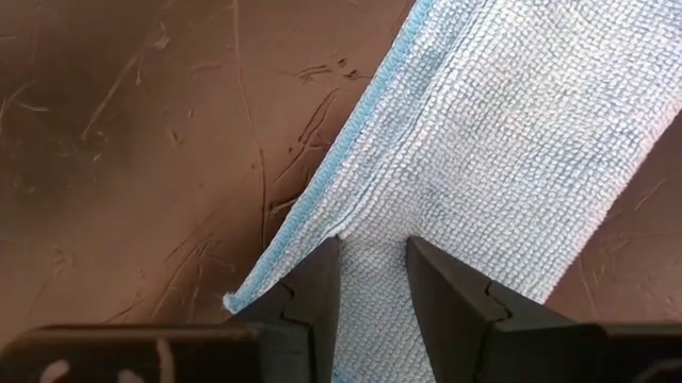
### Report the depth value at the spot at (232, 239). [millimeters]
117 mm, roughly.

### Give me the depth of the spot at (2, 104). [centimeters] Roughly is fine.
It's roughly 11 cm from the lens.

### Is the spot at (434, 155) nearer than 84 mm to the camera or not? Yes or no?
no

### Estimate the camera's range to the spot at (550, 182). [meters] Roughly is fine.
Around 0.11 m.

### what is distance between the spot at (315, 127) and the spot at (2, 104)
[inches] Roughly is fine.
That's roughly 4 in.

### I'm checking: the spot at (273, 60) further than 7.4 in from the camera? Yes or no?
no

